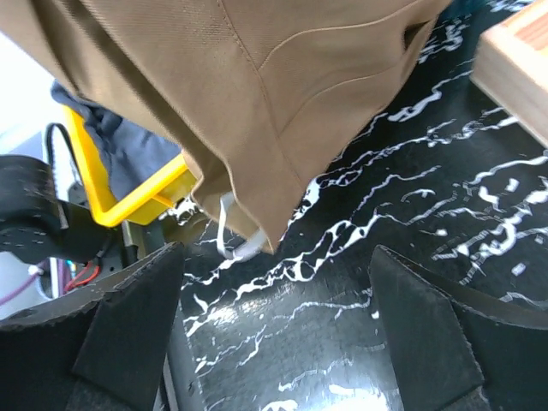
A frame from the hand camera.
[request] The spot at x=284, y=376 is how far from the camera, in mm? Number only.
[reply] 289
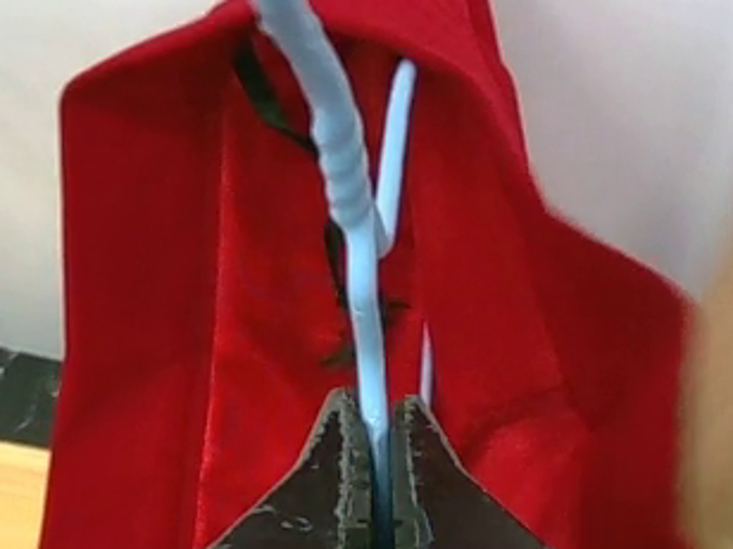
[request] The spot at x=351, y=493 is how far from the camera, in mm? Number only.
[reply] 99
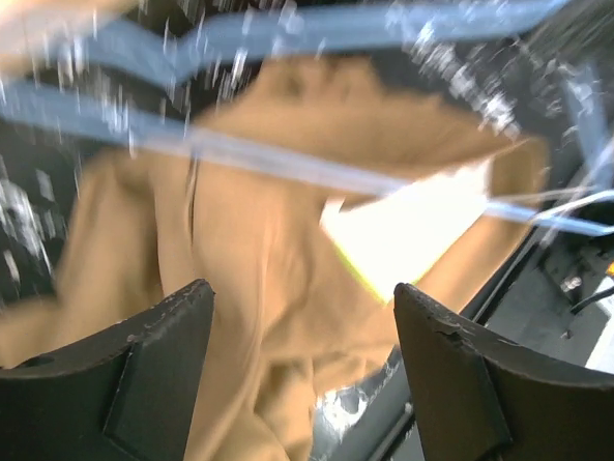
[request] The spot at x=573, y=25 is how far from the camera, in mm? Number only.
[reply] 149
